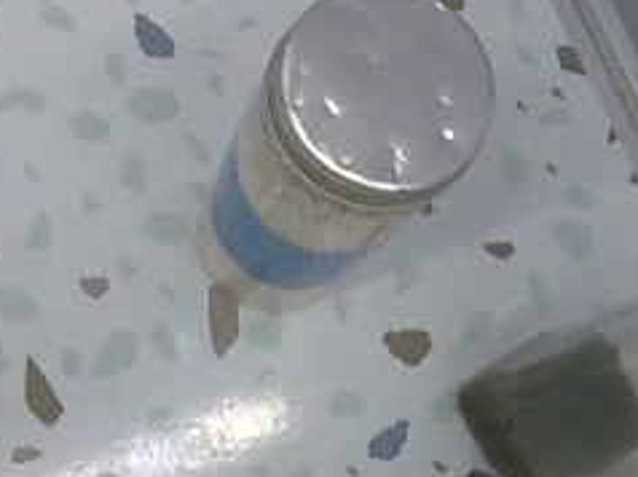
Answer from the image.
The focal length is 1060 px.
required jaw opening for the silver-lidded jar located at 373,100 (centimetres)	5
